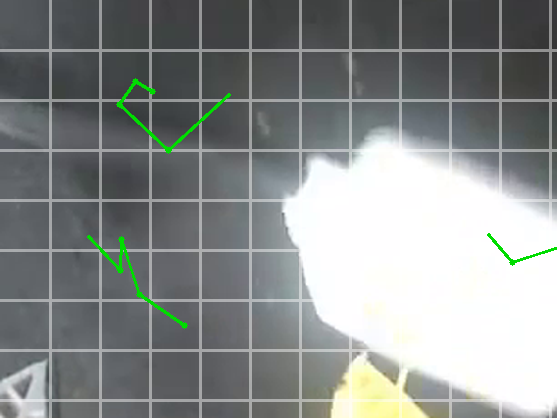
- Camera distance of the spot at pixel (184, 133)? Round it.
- Relative to the camera, the spot at pixel (184, 133) sits at a depth of 5 inches.
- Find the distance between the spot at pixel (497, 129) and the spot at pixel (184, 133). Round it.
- In the real scene, the spot at pixel (497, 129) and the spot at pixel (184, 133) are separated by 2 inches, point to point.
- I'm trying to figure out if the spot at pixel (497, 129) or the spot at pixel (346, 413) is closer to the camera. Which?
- The spot at pixel (497, 129) and the spot at pixel (346, 413) differ in depth, and the closer of them is the spot at pixel (346, 413).
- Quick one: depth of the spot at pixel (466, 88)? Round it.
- The estimated depth of the spot at pixel (466, 88) from the camera is 6 inches.
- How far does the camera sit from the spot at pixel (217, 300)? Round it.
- Along the camera's viewing axis, the spot at pixel (217, 300) is 6 inches out.
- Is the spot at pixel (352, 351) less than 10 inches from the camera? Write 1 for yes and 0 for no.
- 1
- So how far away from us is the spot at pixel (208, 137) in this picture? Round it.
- From the viewpoint of this photo, the spot at pixel (208, 137) is 6 inches away.
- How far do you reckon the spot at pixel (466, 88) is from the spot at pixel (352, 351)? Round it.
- The segment joining the spot at pixel (466, 88) and the spot at pixel (352, 351) has a length of 2 inches.
